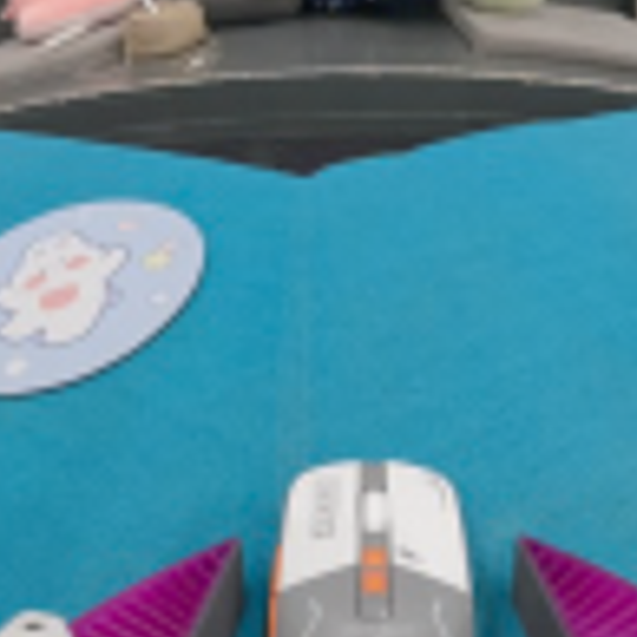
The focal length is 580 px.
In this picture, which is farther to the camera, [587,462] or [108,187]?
[108,187]

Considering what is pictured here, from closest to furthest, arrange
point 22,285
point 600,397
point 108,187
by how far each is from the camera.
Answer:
1. point 600,397
2. point 22,285
3. point 108,187

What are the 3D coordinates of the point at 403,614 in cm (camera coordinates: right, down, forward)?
(2.2, 8.0, 14.1)

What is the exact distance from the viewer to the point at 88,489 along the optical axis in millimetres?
227

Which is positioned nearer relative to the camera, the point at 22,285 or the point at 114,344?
the point at 114,344

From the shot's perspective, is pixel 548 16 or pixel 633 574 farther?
pixel 548 16

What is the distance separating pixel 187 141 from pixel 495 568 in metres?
0.72

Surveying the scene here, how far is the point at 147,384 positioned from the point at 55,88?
2.370ft

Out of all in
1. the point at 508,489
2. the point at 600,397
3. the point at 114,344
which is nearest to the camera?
the point at 508,489

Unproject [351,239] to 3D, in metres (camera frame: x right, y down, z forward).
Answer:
(0.021, -0.051, 0.370)

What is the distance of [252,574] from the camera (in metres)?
0.20

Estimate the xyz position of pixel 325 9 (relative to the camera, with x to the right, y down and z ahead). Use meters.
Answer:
(-0.001, -0.640, 1.074)

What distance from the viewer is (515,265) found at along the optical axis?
33.8cm

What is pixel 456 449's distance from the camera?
23.5 centimetres

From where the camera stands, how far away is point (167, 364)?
28.6 centimetres

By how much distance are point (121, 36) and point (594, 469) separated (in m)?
1.03

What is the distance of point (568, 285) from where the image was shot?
0.32m

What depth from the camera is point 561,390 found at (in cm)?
25.7

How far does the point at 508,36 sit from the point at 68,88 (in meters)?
0.68

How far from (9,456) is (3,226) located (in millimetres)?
256

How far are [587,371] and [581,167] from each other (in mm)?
268

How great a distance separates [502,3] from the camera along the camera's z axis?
0.90m

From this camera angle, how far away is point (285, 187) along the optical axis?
0.44m
